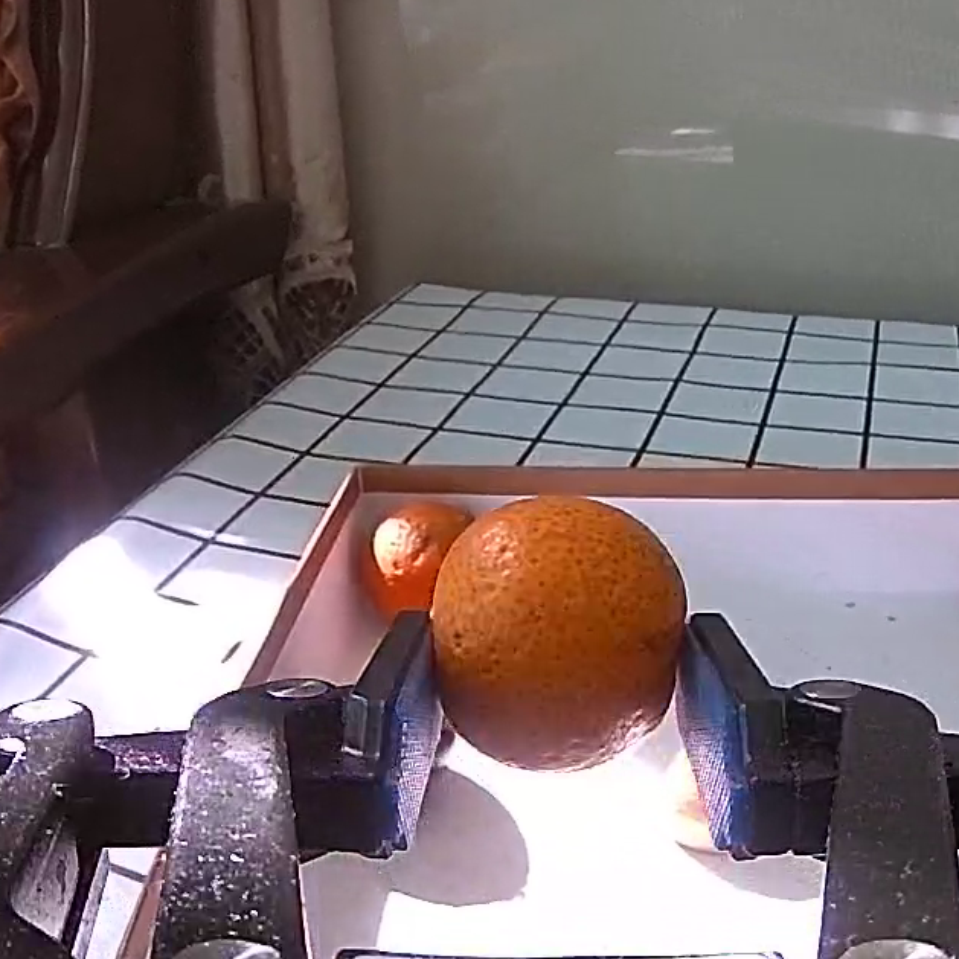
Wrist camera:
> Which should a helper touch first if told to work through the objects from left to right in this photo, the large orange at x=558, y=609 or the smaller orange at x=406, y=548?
The smaller orange
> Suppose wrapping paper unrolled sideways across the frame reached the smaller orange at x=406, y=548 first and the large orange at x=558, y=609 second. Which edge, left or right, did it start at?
Left
